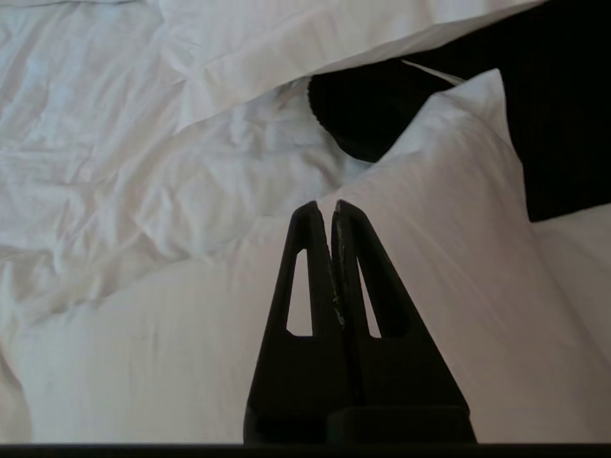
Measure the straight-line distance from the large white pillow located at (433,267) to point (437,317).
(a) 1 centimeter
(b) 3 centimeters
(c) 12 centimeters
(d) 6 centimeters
(b)
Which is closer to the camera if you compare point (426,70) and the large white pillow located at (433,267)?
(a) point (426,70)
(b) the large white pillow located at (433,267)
(b)
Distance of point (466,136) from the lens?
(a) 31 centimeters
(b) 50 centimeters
(a)
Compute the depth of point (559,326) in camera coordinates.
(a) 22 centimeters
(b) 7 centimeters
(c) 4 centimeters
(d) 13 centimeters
(a)
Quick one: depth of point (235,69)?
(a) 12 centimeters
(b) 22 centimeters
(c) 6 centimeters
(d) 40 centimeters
(d)
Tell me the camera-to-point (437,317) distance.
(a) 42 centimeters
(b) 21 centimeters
(b)
